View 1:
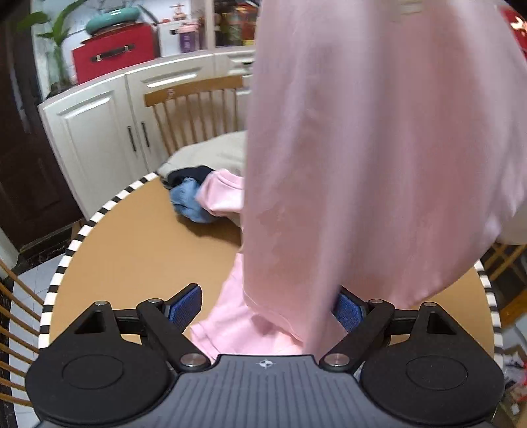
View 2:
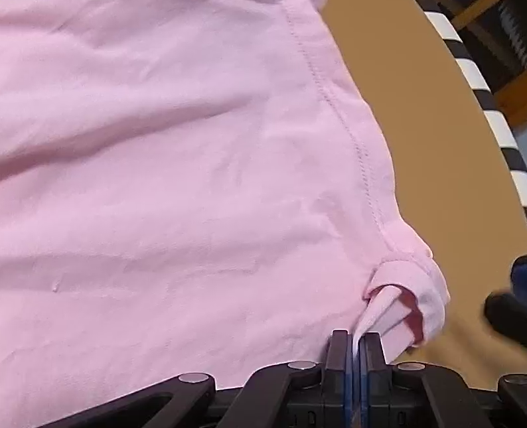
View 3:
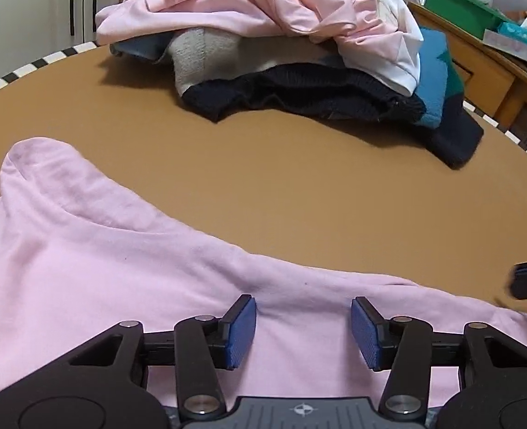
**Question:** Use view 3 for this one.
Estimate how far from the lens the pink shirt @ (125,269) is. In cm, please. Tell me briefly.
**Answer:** About 15.4 cm from the camera.

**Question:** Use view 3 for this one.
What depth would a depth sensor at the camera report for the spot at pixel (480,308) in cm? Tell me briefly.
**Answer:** I'd say 16.9 cm.

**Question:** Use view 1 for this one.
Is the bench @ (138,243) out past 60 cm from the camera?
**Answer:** nope

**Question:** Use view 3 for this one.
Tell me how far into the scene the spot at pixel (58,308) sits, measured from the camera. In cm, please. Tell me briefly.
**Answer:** I'd estimate 14.3 cm.

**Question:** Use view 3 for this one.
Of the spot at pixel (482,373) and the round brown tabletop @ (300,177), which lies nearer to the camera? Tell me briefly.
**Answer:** The spot at pixel (482,373).

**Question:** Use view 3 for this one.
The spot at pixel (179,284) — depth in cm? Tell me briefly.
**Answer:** Its depth is about 15.8 cm.

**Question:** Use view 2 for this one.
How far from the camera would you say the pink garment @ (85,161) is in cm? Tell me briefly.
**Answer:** Maybe 14.5 cm.

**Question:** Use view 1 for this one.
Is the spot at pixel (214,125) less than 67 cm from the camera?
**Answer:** nope

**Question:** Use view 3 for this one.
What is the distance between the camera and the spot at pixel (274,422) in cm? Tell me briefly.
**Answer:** It's about 5.7 cm away.

